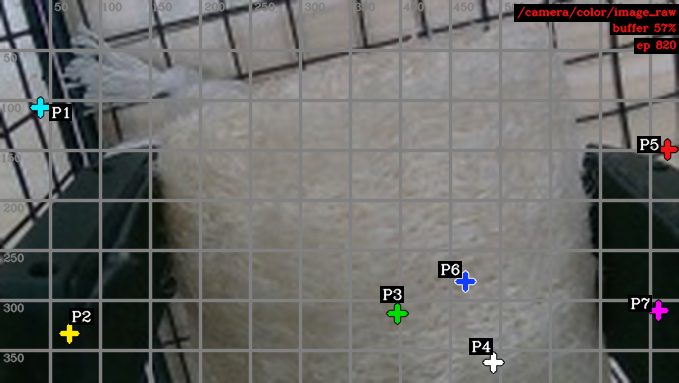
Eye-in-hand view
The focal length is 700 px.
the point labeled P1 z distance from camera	126 mm
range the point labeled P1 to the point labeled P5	130 mm
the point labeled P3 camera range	74 mm
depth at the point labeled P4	76 mm
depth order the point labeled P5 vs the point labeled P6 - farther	the point labeled P5
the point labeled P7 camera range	75 mm
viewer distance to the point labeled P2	63 mm
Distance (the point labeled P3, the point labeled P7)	27 mm
